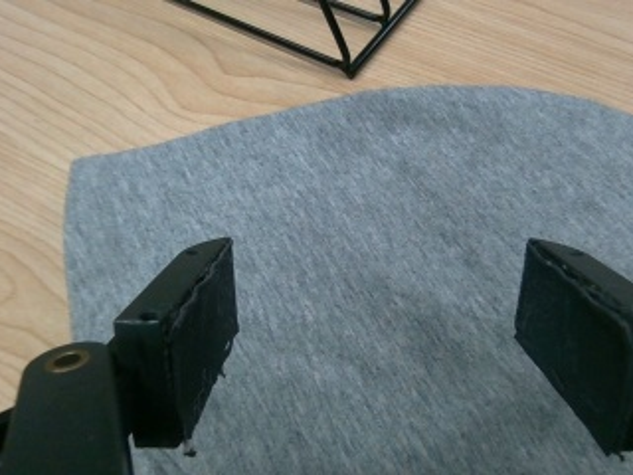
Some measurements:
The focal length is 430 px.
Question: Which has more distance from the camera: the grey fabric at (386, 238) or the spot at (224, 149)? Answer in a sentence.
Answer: When the spot at (224, 149) and the grey fabric at (386, 238) are compared by camera distance, the farther is the spot at (224, 149).

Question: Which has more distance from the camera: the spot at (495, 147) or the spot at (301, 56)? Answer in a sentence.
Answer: When the spot at (301, 56) and the spot at (495, 147) are compared by camera distance, the farther is the spot at (301, 56).

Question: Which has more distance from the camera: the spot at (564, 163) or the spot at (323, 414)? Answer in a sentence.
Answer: When the spot at (323, 414) and the spot at (564, 163) are compared by camera distance, the farther is the spot at (564, 163).

